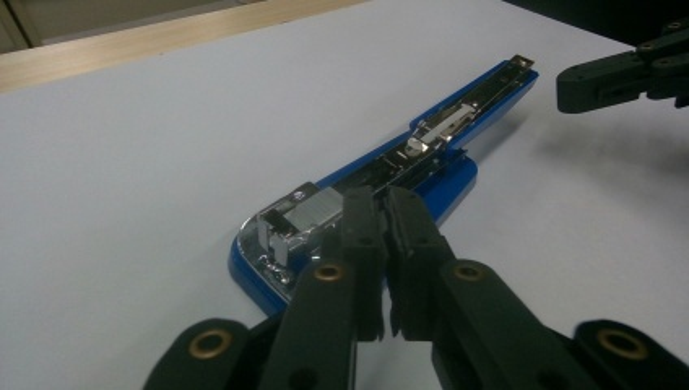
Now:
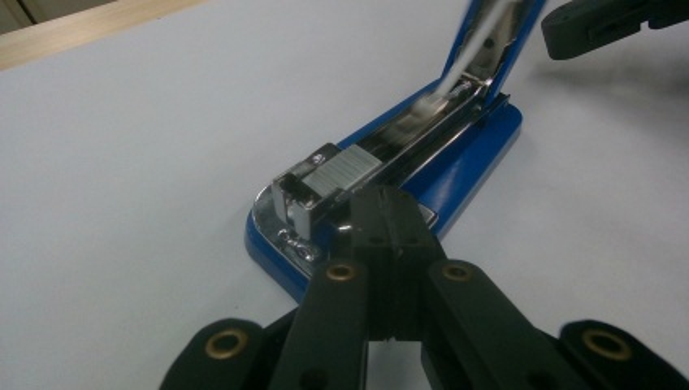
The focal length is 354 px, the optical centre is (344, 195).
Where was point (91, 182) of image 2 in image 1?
[89, 202]
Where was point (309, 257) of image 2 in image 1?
[285, 280]
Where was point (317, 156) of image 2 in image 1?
[298, 193]
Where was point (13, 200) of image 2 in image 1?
[13, 214]
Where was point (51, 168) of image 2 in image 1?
[51, 186]
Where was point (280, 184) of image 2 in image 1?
[264, 216]
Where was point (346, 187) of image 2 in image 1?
[320, 223]
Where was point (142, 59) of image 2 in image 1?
[142, 89]
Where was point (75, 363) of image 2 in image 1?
[64, 367]
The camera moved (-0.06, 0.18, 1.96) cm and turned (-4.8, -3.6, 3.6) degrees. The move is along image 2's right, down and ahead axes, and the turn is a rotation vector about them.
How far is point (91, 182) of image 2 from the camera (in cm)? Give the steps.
Same point in image 1: (89, 202)
Lens distortion: small
With the camera's turn undone = (89, 202) rotated by (4.8, 3.6, -3.6) degrees = (121, 187)
Parallax in x = 121 − 91 = 30 px
Pixels from centre = 121 − 344 = -223 px
Depth = (focal length × move right − pixels from centre × move ahead) / parallax = (354 × (-0.06) − (-223) × 1.96) / 30 = (-21.24 − (-437.08)) / 30 = 415.84 / 30 = 13.9 cm
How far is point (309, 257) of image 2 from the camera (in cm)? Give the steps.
Same point in image 1: (285, 280)
Lens distortion: small
With the camera's turn undone = (285, 280) rotated by (4.8, 3.6, -3.6) degrees = (313, 251)
Parallax in y = 251 − 257 = -6 px, too small to triangulate
Depth by eye ≈ 10.1 cm
